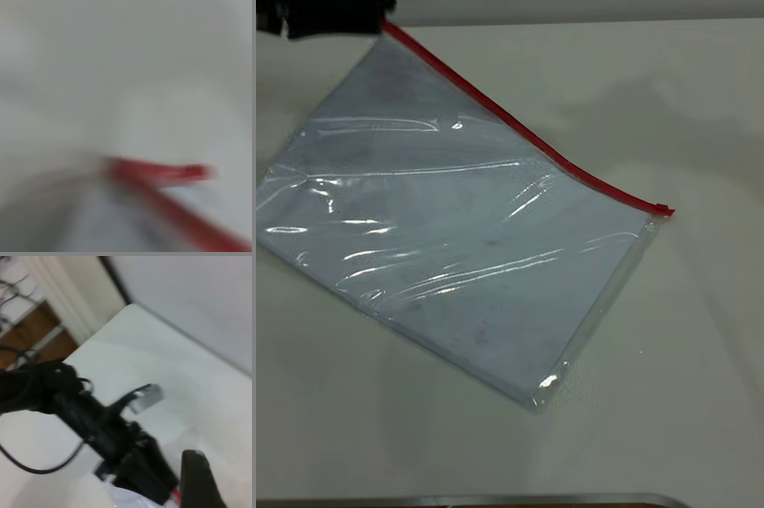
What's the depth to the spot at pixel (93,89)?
About 14.4 inches.
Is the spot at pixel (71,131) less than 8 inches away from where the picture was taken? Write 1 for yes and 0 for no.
0
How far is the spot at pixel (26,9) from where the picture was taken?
13.5 inches.
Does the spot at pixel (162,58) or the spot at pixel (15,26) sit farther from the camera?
Looks like the spot at pixel (162,58).
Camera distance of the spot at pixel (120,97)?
Approximately 15.0 inches.
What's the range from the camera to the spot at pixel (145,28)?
Roughly 16.8 inches.
